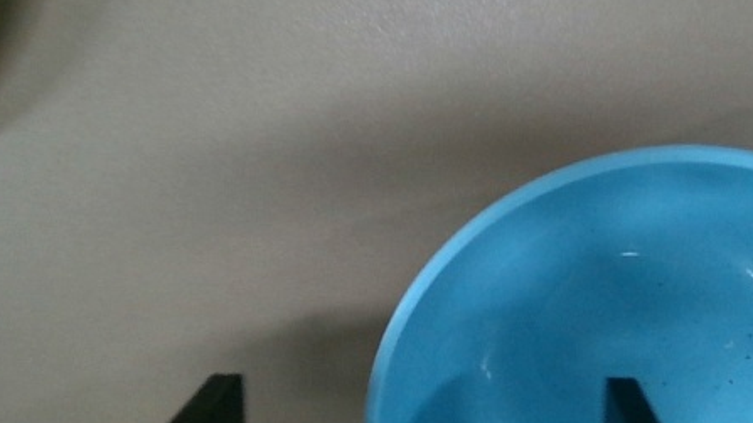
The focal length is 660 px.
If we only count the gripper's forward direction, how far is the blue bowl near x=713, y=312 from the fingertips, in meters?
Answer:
0.017
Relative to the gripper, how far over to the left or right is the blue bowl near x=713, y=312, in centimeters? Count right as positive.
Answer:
7.8
